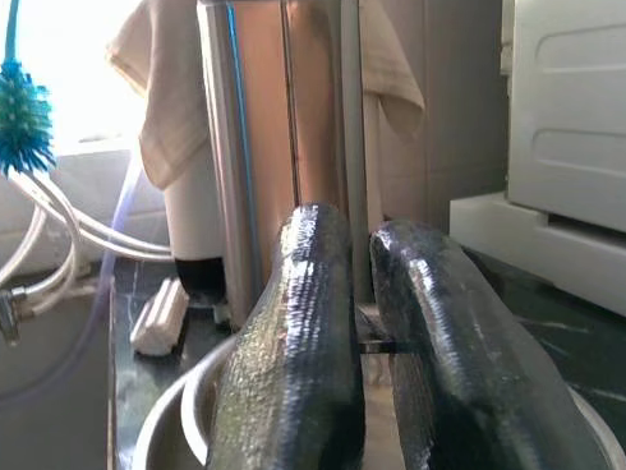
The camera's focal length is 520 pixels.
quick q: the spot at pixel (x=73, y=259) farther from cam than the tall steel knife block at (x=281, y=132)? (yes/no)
Yes

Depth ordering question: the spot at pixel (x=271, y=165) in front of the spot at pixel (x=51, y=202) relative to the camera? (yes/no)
Yes

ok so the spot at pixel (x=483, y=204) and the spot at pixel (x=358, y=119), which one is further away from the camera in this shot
The spot at pixel (x=483, y=204)

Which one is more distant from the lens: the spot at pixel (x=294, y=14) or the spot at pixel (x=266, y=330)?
The spot at pixel (x=294, y=14)

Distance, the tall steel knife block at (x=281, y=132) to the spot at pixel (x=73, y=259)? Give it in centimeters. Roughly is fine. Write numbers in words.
Twenty-two centimetres

